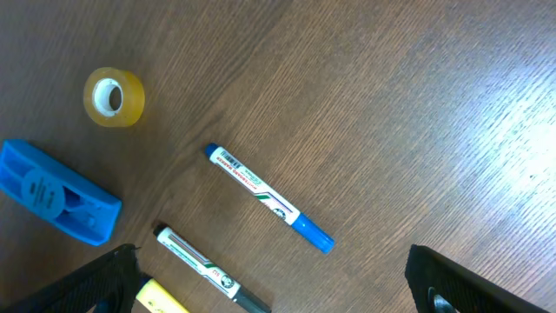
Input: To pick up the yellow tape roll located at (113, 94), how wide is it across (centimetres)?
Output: 5.8 cm.
